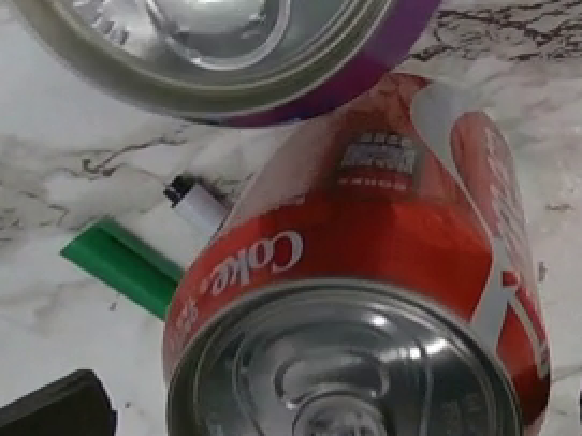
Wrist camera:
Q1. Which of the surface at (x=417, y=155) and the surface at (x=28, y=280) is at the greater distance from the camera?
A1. It's the surface at (x=28, y=280).

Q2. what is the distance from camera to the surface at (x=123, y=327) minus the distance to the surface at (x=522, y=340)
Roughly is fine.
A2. by 138 mm

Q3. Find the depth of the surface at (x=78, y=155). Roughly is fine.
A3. It's about 244 mm away.

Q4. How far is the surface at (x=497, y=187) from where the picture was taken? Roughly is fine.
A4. That's 161 mm.

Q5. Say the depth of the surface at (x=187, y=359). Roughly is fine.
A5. 126 mm from the camera.

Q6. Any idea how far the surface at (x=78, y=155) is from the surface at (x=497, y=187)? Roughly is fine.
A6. 129 mm or so.

